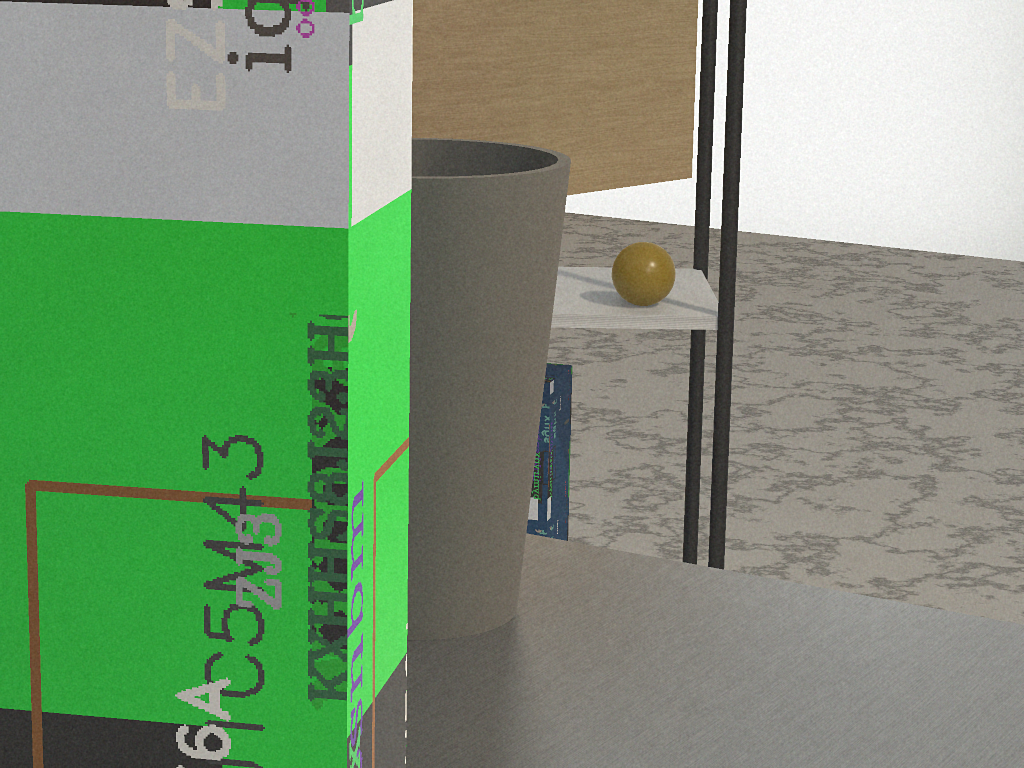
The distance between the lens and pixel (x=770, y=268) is 4.9 m.
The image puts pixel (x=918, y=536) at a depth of 3.1 m.
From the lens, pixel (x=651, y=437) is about 3.6 m away.
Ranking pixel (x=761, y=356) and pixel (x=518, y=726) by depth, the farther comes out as pixel (x=761, y=356).
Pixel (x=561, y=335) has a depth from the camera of 4.3 m.
